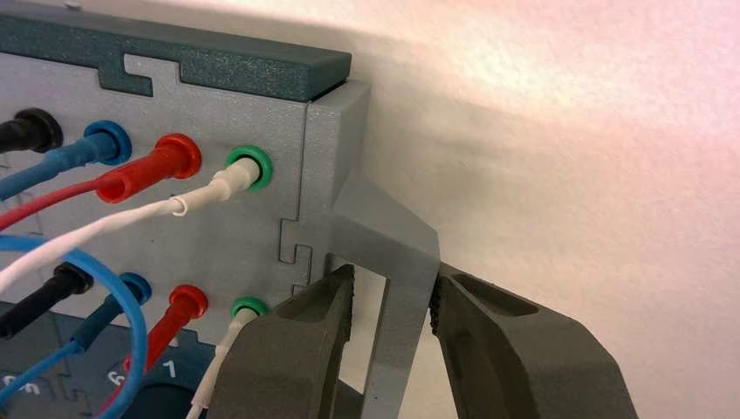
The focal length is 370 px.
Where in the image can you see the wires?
(132, 175)

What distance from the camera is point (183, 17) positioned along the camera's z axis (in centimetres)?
18.7

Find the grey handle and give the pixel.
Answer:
(396, 253)

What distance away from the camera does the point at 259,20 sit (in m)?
0.182

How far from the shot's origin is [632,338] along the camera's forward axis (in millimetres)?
221

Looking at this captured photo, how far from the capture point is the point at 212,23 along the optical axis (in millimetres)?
186
